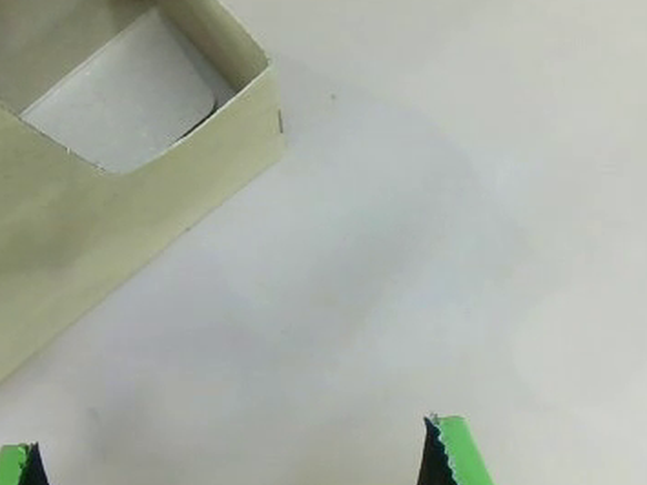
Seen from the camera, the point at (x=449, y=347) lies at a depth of 0.239 metres.
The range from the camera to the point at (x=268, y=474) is 0.231 metres.
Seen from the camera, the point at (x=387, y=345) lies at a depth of 0.239 metres.
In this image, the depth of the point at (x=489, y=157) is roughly 0.249 metres.
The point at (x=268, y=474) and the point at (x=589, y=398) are 0.126 metres apart.
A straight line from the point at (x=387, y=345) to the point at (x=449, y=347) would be 0.023 metres long.
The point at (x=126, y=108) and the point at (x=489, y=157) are 0.142 metres apart.
